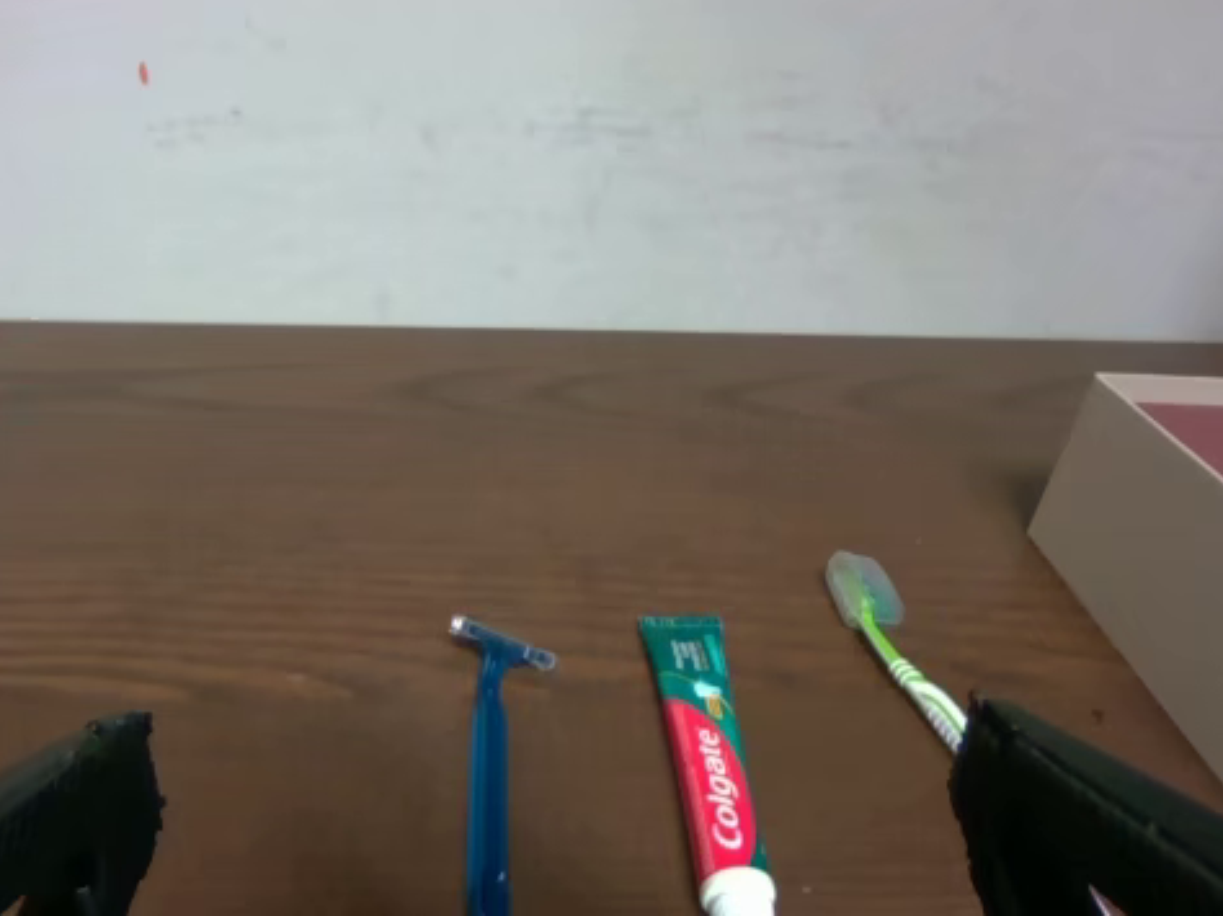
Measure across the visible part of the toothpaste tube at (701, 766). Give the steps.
True span ≈ 2.3 cm
Endpoints: (676, 772), (742, 759)
Apparent span = √((742 - 676)² + (772 - 759)²) = 67 px
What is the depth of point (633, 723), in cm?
31.3
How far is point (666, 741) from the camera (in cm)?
30.7
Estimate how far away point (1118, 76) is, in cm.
54.8
